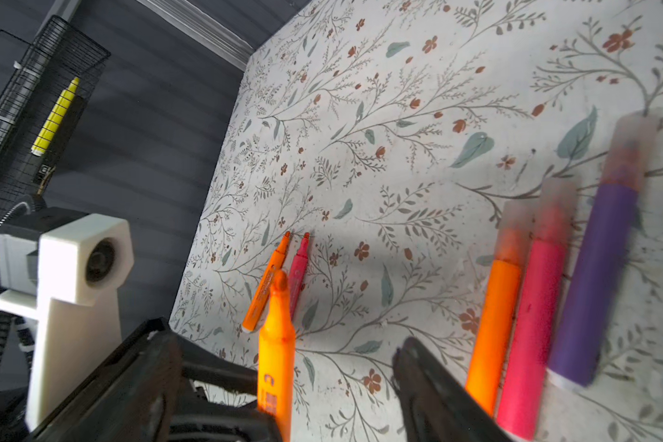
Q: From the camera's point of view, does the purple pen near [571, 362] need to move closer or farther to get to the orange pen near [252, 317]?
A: Farther.
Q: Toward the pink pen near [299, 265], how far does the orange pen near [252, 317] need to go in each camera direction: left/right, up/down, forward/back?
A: Right 2.1 inches, up 2.6 inches, back 1.3 inches.
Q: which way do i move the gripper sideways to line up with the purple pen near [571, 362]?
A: Right.
